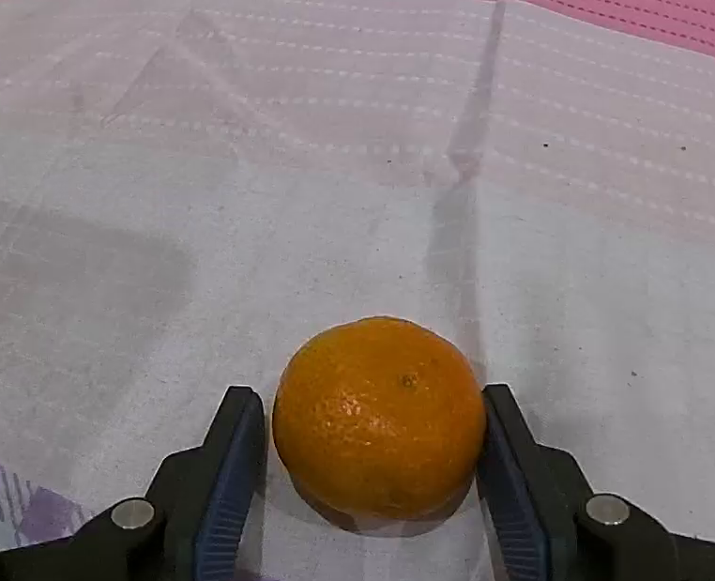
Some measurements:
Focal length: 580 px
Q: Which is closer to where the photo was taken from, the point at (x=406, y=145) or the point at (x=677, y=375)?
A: point at (x=677, y=375)
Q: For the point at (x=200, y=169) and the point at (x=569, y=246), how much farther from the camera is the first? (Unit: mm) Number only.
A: 25
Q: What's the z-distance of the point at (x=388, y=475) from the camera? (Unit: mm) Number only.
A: 95
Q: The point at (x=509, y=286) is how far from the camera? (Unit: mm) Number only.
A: 145
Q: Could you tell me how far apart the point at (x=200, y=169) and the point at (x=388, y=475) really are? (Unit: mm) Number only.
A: 121
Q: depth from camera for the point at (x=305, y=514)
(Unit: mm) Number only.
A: 115
